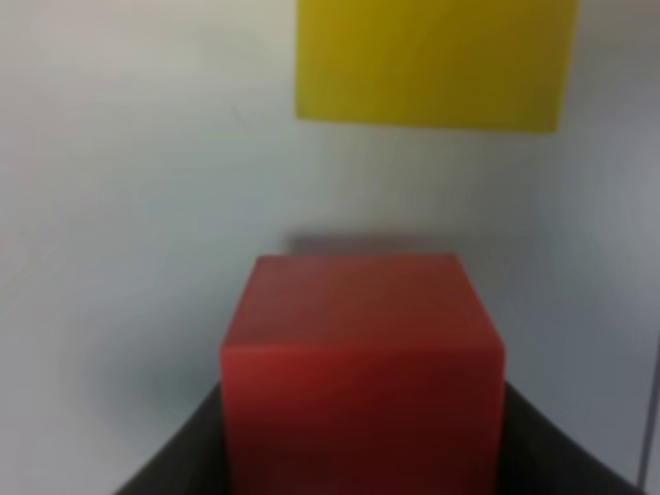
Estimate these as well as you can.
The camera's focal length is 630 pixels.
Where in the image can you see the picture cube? I can't spot any picture cube.
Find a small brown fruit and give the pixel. I can't find the small brown fruit in this picture.
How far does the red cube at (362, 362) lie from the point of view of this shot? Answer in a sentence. Measured from the camera, the red cube at (362, 362) is 97 millimetres away.
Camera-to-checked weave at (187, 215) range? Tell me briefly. No checked weave in view, so I can't say.
